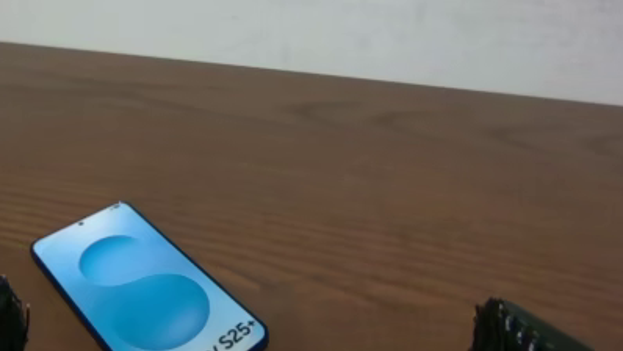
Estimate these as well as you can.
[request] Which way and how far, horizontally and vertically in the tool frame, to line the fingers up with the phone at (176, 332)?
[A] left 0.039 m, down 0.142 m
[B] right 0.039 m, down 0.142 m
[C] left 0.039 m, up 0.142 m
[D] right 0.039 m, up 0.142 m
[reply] A
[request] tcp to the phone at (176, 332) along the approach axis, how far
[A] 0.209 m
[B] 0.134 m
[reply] B
